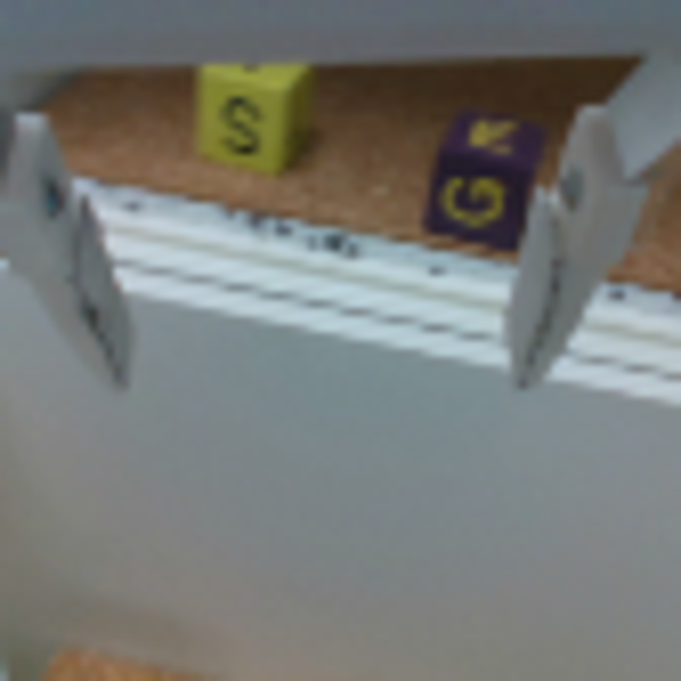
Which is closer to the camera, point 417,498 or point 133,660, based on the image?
point 417,498

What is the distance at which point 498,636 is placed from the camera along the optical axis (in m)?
0.353

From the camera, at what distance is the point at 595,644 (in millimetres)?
345

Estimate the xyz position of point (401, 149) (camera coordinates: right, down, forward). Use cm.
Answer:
(2.2, -8.1, 36.0)

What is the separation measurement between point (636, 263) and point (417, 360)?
0.315 feet

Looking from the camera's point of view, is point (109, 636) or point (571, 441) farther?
point (109, 636)

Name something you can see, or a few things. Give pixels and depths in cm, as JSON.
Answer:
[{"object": "white rail", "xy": [344, 279], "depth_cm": 30.4}, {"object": "purple block", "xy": [482, 182], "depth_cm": 29.5}, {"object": "yellow cube", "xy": [263, 117], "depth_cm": 32.2}]

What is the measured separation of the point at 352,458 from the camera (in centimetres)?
30.5

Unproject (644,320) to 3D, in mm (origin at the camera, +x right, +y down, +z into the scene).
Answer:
(104, -8, 303)

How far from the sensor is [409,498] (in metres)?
0.313

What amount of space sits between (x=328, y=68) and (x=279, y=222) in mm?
137

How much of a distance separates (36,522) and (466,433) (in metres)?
0.191

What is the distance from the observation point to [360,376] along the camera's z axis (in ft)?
0.929

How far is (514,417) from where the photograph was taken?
0.281 metres

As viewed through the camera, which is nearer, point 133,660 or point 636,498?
point 636,498

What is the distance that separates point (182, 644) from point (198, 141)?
0.751 ft

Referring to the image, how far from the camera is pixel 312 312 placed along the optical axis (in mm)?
287

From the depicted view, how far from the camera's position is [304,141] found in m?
0.357
